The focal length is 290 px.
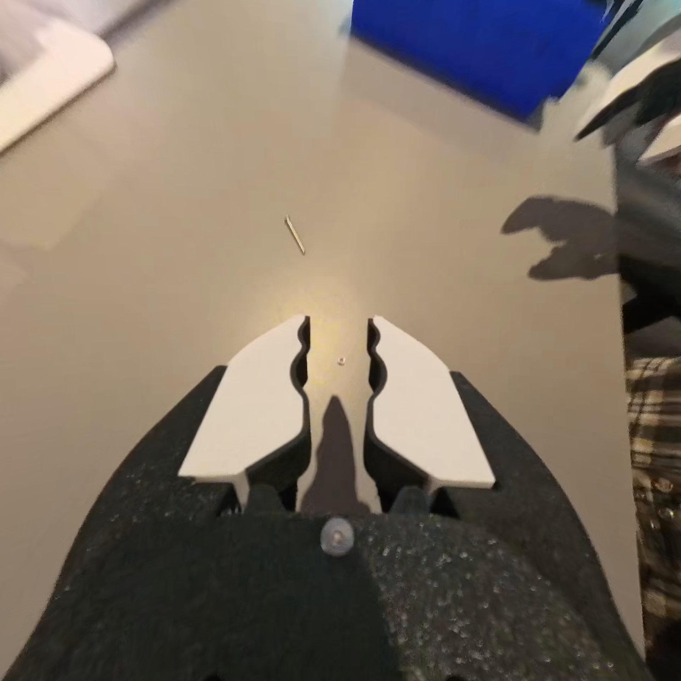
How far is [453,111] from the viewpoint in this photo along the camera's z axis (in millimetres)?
361

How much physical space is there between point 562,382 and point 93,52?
0.53 m

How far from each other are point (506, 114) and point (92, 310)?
51.9 cm

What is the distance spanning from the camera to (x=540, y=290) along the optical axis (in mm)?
290

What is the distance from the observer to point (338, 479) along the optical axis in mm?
194

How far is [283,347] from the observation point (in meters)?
0.10

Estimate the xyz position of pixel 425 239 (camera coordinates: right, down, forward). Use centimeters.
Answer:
(8.4, -10.0, 28.2)

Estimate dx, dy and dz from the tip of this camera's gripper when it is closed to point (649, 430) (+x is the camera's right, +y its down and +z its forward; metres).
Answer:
(0.322, 0.103, 0.154)

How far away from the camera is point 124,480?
0.06 metres

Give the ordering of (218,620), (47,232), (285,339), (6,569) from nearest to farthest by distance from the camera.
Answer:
(218,620), (285,339), (6,569), (47,232)

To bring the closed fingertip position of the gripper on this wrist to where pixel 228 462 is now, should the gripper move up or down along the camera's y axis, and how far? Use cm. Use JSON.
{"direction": "down", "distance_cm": 3.7}

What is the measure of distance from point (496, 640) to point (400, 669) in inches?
0.55

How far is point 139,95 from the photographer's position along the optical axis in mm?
270

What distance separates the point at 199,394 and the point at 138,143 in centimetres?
28.9

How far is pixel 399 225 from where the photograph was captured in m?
0.28

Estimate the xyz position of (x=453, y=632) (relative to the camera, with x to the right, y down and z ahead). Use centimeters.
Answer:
(1.6, 4.1, 4.0)

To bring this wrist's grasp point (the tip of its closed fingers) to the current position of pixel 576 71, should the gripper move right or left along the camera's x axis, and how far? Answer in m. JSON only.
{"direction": "right", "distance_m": 0.274}

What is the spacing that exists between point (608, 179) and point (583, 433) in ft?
1.17

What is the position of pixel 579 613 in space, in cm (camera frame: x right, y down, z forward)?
(3.7, 4.3, 4.5)

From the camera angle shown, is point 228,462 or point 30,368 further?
point 30,368

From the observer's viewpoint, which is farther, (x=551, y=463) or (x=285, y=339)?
(x=551, y=463)

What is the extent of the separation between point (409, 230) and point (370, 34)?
1.003 feet

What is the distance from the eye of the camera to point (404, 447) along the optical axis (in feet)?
0.23

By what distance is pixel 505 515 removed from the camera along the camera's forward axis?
0.06 metres

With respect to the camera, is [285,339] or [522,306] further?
[522,306]

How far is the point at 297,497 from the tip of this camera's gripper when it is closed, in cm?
12.2

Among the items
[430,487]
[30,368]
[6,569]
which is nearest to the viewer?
[430,487]
